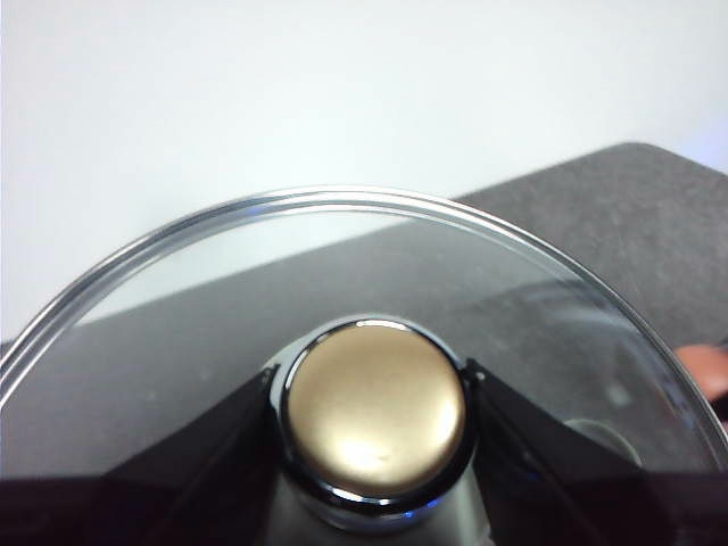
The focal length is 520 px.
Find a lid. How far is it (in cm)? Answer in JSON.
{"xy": [155, 338], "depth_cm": 70.7}
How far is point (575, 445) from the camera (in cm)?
8.9
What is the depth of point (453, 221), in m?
0.21
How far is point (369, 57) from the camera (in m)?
0.74
